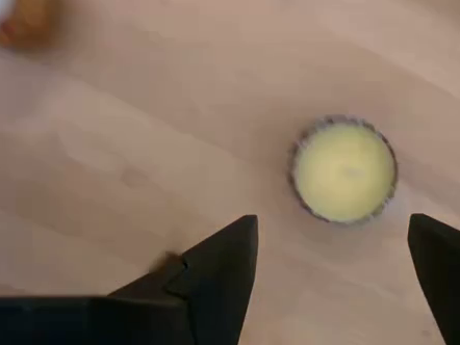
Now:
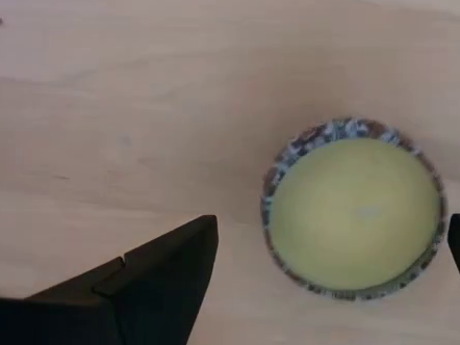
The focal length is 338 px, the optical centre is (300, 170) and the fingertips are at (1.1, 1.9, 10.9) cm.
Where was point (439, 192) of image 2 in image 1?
[395, 171]
